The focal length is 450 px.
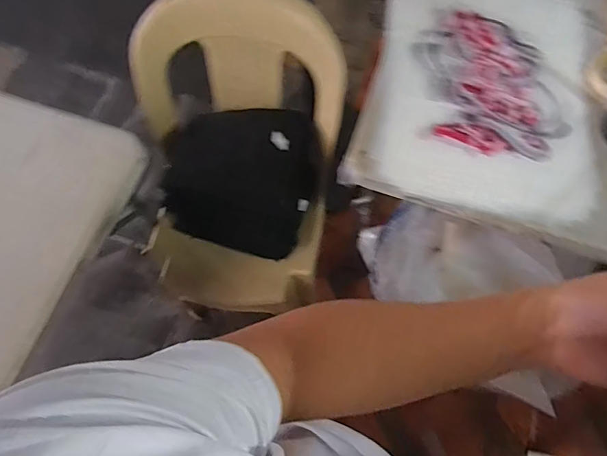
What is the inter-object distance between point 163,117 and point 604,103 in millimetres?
890

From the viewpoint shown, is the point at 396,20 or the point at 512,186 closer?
the point at 512,186

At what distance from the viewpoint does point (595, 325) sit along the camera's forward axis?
31.2cm

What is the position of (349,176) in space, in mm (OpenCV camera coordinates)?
(81, -90, 783)

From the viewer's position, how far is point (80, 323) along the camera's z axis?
1526 millimetres

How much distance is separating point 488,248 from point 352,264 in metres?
0.591

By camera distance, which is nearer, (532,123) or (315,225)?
(532,123)

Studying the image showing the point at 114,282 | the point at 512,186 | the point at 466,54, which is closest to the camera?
the point at 512,186

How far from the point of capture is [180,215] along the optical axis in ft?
3.223

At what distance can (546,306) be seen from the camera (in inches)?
12.88

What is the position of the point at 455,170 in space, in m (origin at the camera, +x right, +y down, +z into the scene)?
(0.261, -0.098, 0.760)

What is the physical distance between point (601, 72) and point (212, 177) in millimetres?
786

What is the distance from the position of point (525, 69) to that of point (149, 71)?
76.1 cm

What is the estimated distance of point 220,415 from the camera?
0.227 meters

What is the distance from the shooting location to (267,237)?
0.993 m

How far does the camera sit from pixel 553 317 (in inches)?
12.77

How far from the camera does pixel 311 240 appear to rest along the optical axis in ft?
3.544

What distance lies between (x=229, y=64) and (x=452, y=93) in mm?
473

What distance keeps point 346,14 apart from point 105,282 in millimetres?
1600

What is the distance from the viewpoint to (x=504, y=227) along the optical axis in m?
0.741

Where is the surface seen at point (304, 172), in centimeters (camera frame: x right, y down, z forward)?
(0.3, -12.0, 96.7)

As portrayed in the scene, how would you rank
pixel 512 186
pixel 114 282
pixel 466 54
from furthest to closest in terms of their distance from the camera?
1. pixel 114 282
2. pixel 466 54
3. pixel 512 186

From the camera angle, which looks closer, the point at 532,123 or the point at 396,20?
the point at 532,123
